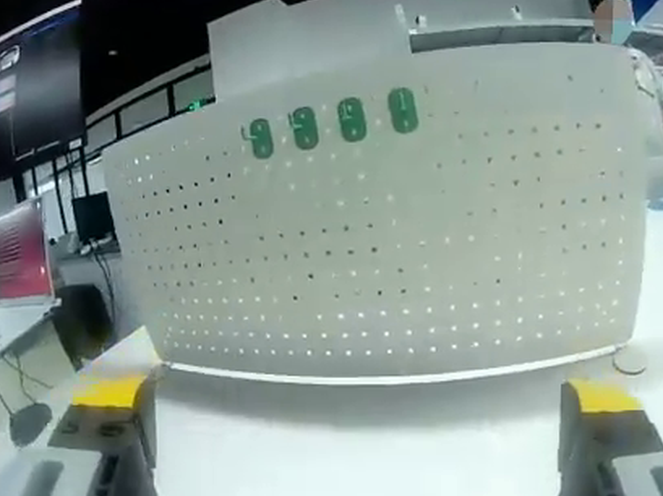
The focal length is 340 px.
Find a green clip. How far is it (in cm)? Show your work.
Location: (352, 114)
Opposite edges: (348, 97), (355, 141)
Apparent size = sqrt((355 - 348)**2 + (141 - 97)**2) = 45 px
Real size ~ 4.6 cm
Distance = focal length * real size / apparent size = 340 * 4.6 / 45 = 34.8 cm
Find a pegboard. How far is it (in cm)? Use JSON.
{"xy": [464, 240], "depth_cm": 34.0}
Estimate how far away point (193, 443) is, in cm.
31.3
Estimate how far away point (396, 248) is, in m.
0.357
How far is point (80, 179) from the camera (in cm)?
425.9
